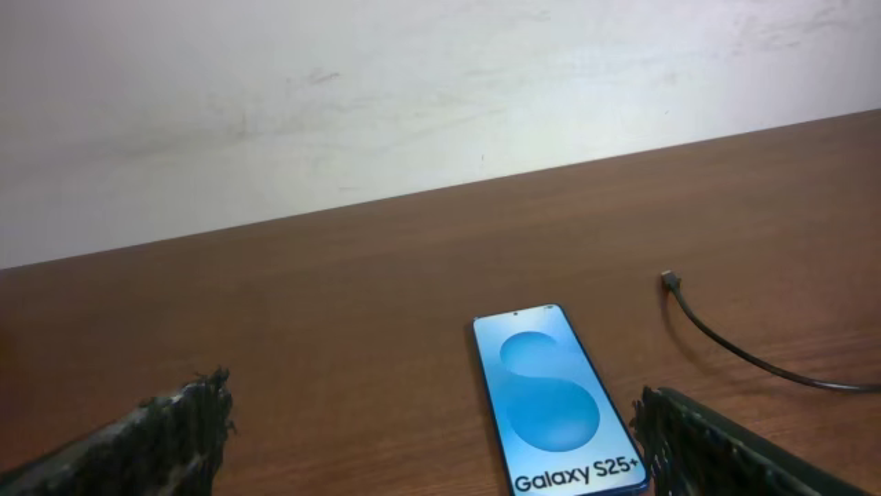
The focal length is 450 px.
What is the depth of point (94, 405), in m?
0.359
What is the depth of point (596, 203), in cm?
53.1
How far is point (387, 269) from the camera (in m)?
0.474
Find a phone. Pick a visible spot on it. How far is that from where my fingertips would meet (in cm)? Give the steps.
Where the fingertips would meet: pixel (437, 407), depth ≈ 9.5 cm
Phone: pixel (570, 453), depth ≈ 25.8 cm
Ahead = object depth - fingertip depth = 25.8 - 9.5 = 16.3 cm
Right of the fingertips ≈ 7.5 cm
Down from the fingertips ≈ 8.5 cm
Total distance = sqrt(ahead^2 + right^2 + down^2) = sqrt(16.3^2 + 7.5^2 + 8.5^2) = 19.9 cm
